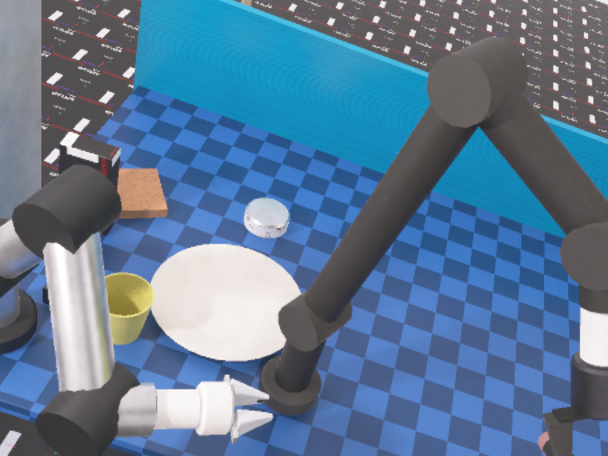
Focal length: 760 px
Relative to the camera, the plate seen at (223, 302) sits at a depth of four feet.
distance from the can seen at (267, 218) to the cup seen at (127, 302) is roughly one foot
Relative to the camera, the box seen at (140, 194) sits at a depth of five feet.
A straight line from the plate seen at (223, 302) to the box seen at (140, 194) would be one foot long.
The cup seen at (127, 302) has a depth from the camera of four feet.
